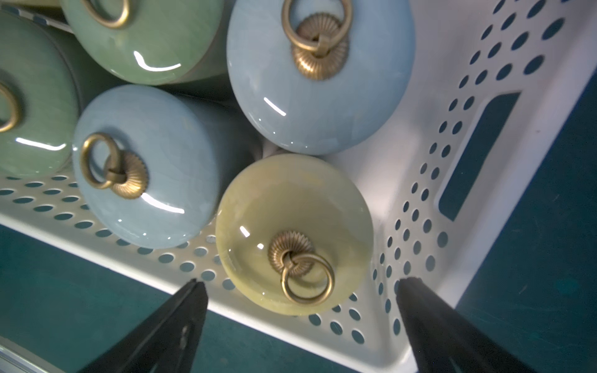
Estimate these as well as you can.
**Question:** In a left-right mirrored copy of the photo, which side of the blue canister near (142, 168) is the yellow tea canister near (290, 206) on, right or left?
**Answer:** Left.

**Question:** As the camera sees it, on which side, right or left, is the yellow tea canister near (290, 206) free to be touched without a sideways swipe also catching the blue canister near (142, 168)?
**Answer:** Right.

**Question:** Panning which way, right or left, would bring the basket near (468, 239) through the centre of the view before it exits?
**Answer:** Right.

